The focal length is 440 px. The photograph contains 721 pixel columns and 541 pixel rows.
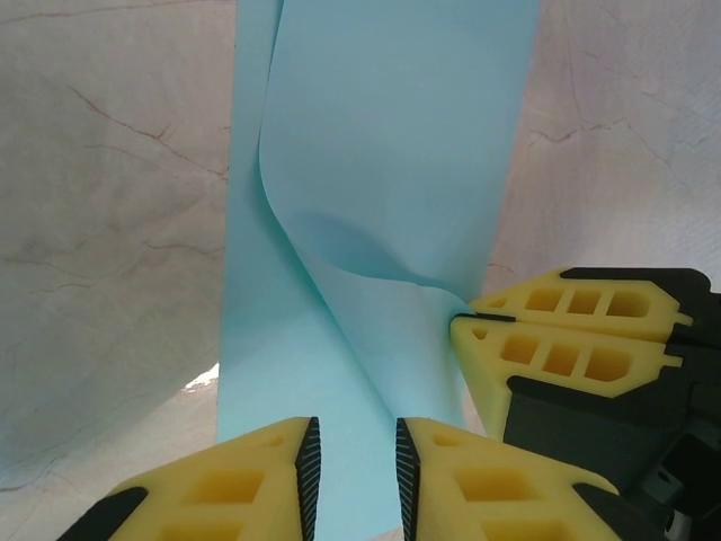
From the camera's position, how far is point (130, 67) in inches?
3.27

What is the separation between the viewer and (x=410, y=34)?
11.8 cm

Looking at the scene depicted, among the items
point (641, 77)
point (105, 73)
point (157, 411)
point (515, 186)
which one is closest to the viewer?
point (105, 73)

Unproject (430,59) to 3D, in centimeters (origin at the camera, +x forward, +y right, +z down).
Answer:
(12.4, 2.2, -6.0)

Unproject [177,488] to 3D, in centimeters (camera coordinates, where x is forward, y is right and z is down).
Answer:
(6.3, -2.5, 3.1)

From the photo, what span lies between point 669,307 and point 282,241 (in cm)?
10.3

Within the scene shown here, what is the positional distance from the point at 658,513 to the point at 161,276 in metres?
0.139

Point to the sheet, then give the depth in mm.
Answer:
(383, 147), 122 mm

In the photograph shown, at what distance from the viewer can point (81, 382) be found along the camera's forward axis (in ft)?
0.298

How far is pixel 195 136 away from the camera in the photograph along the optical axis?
0.093 metres

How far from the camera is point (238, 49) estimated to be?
3.69 inches

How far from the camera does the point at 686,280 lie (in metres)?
0.121

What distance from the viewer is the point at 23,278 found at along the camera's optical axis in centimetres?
8.1

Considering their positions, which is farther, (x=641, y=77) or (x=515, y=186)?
(x=641, y=77)

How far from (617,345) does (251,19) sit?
0.118 metres

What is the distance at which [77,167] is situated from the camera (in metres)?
0.082

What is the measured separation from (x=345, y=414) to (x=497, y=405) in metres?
0.045

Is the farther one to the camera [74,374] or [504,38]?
[504,38]
